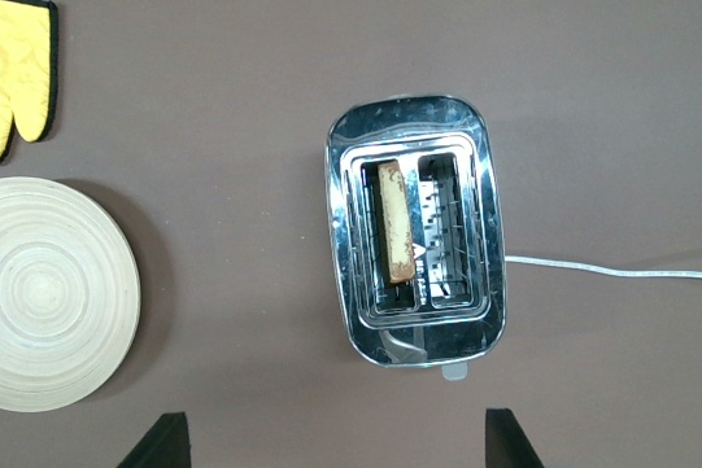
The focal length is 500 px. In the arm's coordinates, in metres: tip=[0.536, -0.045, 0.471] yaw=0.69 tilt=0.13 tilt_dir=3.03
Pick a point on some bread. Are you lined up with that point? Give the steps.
Bread: at (395, 219)
Going straight down, the gripper lands at: (387, 292)
Gap right in the image ≈ 0.008 m
Gap up in the image ≈ 0.068 m
Image right, in the arm's axes = (cos(yaw), sin(yaw)) = (cos(0.69), sin(0.69)) = (0.771, 0.637)
Image up, in the arm's axes = (-sin(yaw), cos(yaw)) = (-0.637, 0.771)
Move = gap right · image right + gap up · image up = 0.008 · (0.771, 0.637) + 0.068 · (-0.637, 0.771) = (-0.037, 0.058) m
Target = tip + move = (0.536, -0.045) + (-0.037, 0.058) = (0.499, 0.013) m
Distance to move = √((-0.037)² + 0.058²) = 0.069 m
Lined up (within 0.02 m)? 0.069 ≥ 0.02, so no
